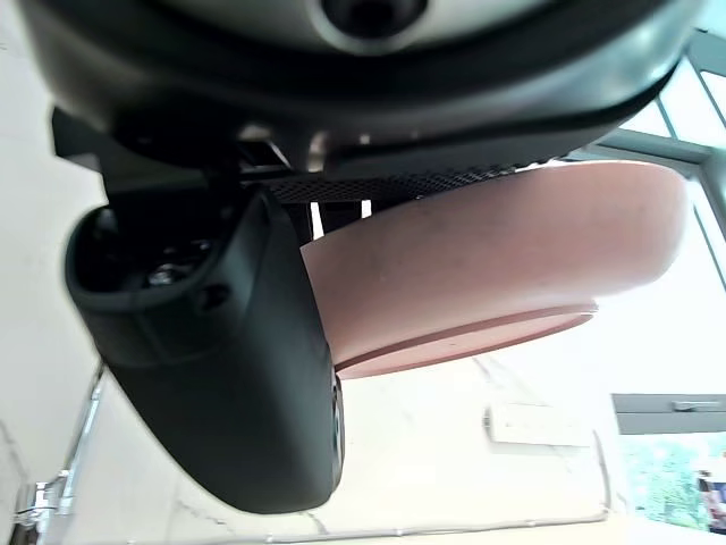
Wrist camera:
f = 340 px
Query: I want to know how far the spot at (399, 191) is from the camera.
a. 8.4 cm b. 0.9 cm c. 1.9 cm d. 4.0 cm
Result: a. 8.4 cm
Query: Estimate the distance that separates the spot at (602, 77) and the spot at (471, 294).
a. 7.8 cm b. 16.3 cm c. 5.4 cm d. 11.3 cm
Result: c. 5.4 cm
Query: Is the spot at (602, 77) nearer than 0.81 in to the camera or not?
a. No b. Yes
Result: a. No
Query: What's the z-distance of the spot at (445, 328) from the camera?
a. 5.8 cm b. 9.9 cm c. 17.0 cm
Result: b. 9.9 cm
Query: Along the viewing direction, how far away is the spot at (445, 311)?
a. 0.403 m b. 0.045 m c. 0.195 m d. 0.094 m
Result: d. 0.094 m
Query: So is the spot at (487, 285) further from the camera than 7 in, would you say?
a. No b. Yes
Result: a. No
